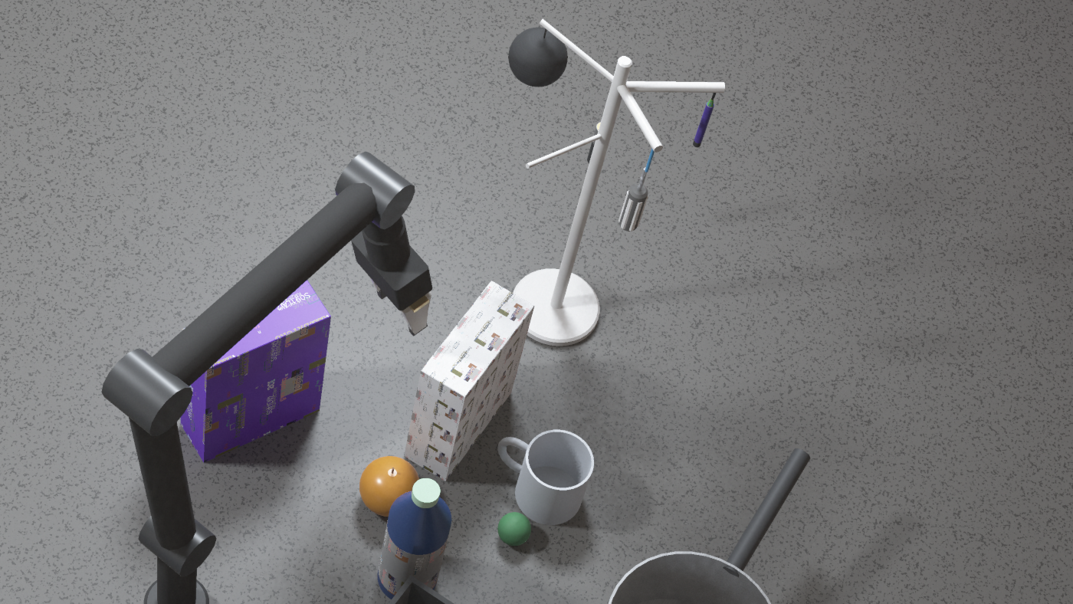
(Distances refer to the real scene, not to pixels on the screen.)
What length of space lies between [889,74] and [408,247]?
40.88 inches

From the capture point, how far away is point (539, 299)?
8.595 ft

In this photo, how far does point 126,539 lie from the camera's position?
2361 mm

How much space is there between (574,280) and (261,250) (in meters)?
0.402

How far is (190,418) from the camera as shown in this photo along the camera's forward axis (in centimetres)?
240.3

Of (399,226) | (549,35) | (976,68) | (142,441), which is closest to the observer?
(142,441)

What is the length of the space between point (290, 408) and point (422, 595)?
12.51 inches

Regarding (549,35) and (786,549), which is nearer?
(549,35)

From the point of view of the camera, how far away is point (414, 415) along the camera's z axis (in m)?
2.396

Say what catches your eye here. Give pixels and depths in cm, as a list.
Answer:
- pen (703, 123): 232.9 cm
- box (262, 379): 234.9 cm

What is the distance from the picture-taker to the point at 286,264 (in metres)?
1.968

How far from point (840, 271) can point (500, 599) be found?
68.5 centimetres

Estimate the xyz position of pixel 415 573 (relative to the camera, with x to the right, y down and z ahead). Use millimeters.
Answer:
(-136, 305, 2304)

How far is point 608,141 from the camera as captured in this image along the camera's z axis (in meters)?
2.336

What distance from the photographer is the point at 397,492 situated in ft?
7.811

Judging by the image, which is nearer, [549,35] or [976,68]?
[549,35]

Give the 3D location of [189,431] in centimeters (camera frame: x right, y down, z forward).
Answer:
(-41.1, 15.4, 243.1)

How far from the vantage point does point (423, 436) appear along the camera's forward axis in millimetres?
2418
